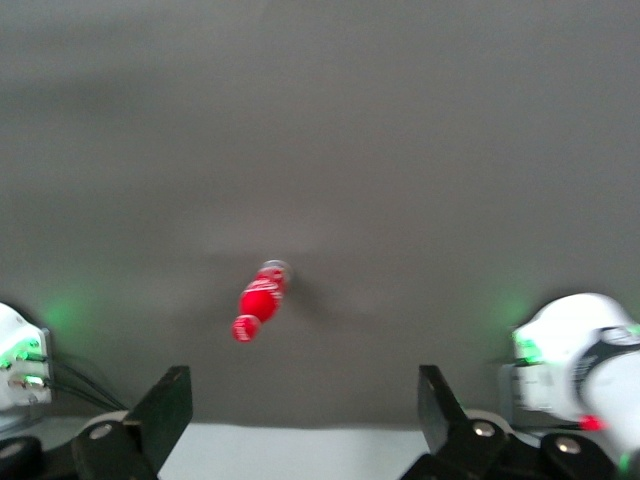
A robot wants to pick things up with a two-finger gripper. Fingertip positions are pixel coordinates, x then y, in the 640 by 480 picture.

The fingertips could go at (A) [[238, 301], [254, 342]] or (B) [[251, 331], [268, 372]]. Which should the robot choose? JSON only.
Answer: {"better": "A", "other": "finger_hits_object"}

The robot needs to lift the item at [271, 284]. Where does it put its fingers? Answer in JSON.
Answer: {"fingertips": [[230, 303], [269, 338]]}

